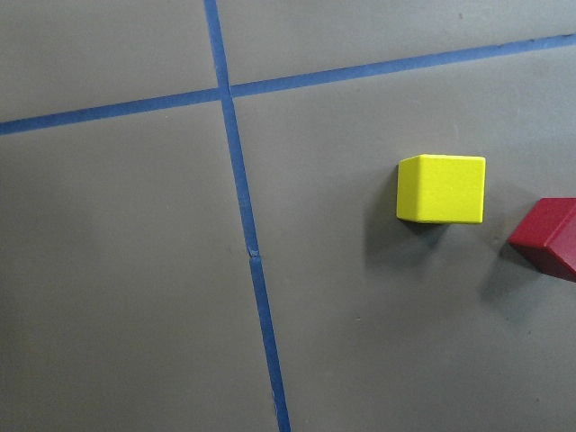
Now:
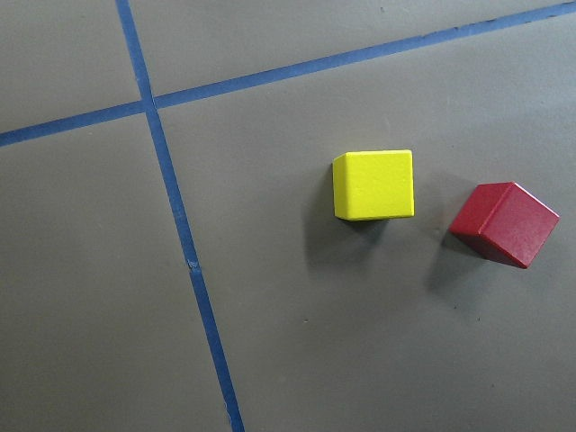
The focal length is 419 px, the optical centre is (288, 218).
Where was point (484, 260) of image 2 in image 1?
[540, 274]
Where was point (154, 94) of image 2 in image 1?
[230, 83]
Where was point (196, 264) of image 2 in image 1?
[257, 252]
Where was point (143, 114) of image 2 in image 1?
[218, 102]
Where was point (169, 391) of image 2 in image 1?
[220, 374]
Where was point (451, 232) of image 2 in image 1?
[510, 243]
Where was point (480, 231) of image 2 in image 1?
[545, 244]
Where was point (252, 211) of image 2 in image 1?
[315, 205]
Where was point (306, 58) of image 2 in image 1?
[381, 59]
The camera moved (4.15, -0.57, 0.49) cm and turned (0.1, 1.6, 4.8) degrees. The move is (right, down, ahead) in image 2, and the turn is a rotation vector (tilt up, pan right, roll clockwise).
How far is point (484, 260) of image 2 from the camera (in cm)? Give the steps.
In image 1: (540, 274)
Lens distortion: small
Corrected for the turn = (540, 274) rotated by (-0.1, -1.6, -4.8) degrees = (528, 253)
Disparity in x = 528 − 484 = 44 px
Pixels from centre = 528 − 288 = 240 px
Depth = (focal length × move right − pixels from centre × move ahead) / disparity = (419 × 4.15 − 240 × 0.49) / 44 = (1738.85 − 117.6) / 44 = 1621.25 / 44 = 36.8 cm
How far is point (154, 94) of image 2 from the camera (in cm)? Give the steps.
In image 1: (230, 83)
Lens distortion: small
Corrected for the turn = (230, 83) rotated by (-0.1, -1.6, -4.8) degrees = (207, 89)
Disparity in x = 207 − 154 = 53 px
Pixels from centre = 207 − 288 = -81 px
Depth = (focal length × move right − pixels from centre × move ahead) / disparity = (419 × 4.15 − (-81) × 0.49) / 53 = (1738.85 − (-39.69)) / 53 = 1778.54 / 53 = 33.6 cm
